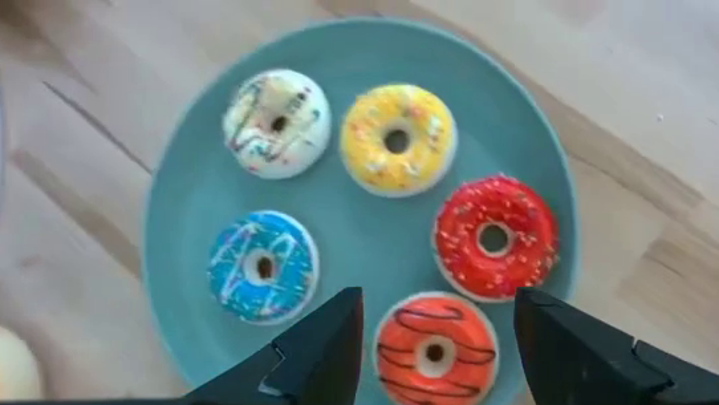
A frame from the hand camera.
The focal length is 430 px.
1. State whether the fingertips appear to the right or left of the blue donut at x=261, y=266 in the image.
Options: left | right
right
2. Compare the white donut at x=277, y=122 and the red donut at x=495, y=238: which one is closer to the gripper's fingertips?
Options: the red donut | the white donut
the red donut
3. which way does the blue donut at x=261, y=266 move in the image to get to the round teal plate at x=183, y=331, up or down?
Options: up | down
down
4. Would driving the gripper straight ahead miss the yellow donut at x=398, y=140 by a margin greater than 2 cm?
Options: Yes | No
Yes
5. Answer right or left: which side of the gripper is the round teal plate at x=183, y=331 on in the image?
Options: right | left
left
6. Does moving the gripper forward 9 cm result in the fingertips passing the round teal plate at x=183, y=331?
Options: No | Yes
Yes
